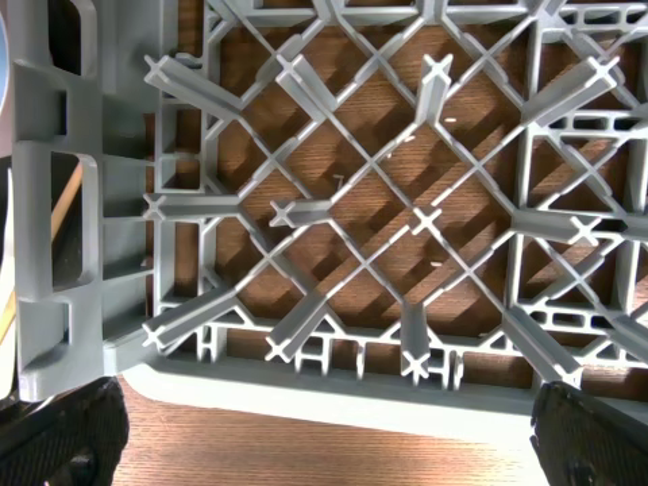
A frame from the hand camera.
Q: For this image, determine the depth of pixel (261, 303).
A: About 269 mm
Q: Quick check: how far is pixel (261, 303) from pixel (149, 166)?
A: About 103 mm
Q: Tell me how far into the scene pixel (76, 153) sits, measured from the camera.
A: About 197 mm
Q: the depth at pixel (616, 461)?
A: About 69 mm
